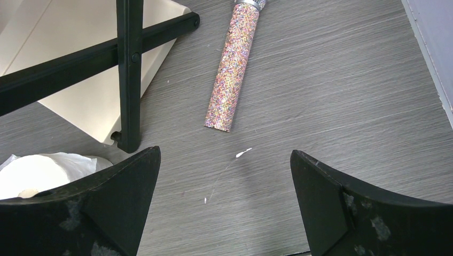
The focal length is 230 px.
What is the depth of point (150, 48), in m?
0.29
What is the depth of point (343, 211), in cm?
8.2
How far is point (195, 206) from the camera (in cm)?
34.2
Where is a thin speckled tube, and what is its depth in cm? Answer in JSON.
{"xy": [232, 70], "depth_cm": 32.2}
